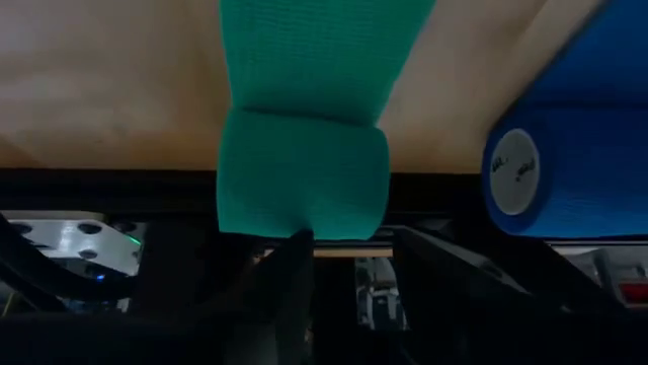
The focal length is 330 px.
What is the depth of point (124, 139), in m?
0.125
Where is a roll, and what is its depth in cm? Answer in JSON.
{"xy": [565, 161], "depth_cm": 9.7}
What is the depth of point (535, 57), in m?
0.097
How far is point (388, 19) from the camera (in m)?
0.075
